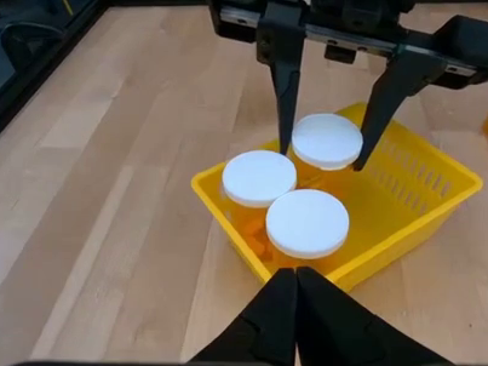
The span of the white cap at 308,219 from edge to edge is 0.042 meters.
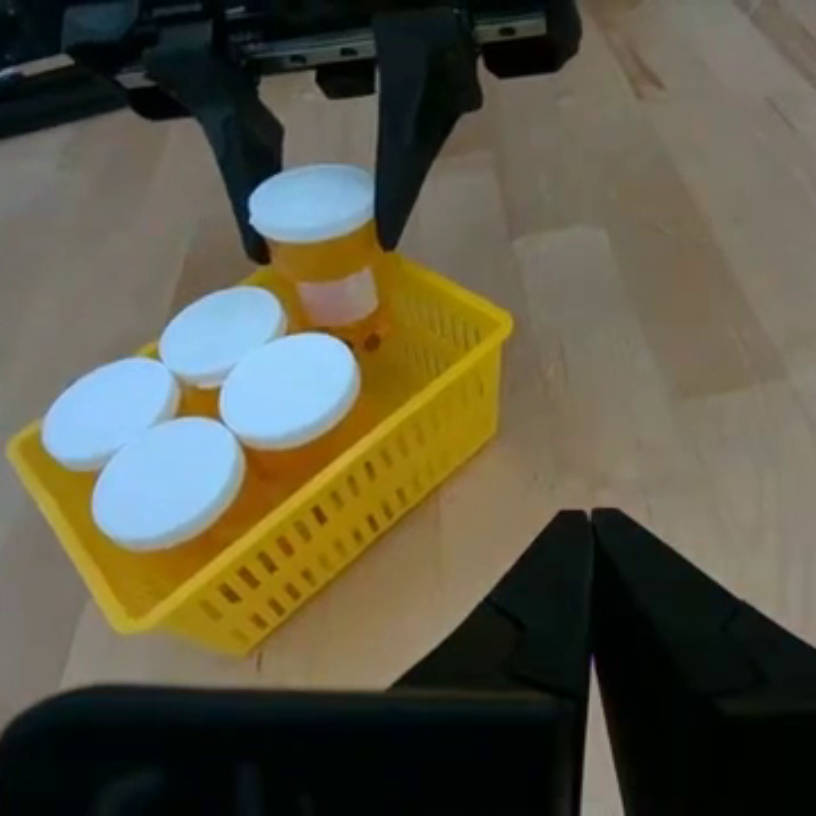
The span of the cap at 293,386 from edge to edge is 0.042 meters.
